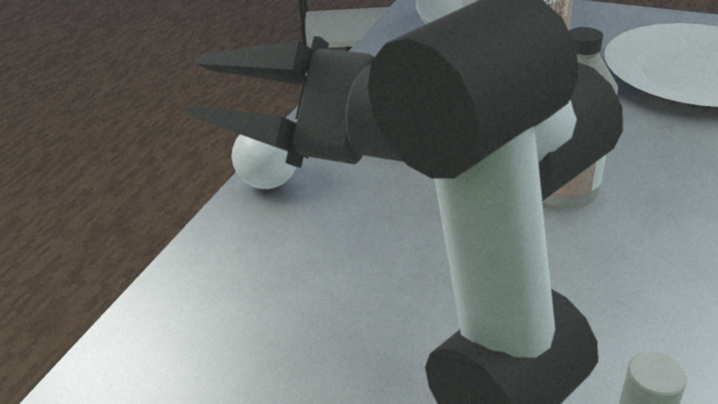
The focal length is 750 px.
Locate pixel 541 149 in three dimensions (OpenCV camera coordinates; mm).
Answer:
(98, -28, 404)

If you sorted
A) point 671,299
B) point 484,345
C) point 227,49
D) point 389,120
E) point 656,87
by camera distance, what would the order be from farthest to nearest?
point 227,49
point 656,87
point 671,299
point 484,345
point 389,120

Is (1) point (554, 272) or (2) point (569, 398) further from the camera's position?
(1) point (554, 272)

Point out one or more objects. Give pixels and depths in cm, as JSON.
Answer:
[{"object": "ball", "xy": [260, 163], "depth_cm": 73.7}]

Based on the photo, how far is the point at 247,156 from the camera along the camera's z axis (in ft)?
2.425

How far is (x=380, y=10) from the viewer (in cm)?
240.8

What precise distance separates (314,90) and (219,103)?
1.990 m

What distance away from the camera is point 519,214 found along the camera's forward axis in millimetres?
363

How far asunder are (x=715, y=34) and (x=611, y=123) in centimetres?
65.2

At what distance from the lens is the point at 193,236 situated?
2.375ft

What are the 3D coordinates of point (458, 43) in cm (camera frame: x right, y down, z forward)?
(4.2, -6.7, 31.9)

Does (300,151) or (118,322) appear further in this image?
(118,322)

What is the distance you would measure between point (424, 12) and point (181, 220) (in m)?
1.105

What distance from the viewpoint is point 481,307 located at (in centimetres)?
38.9

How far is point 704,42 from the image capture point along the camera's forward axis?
0.987m

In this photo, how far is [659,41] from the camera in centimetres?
99.3

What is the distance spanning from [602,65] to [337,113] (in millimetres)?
290

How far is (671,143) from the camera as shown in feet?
2.674
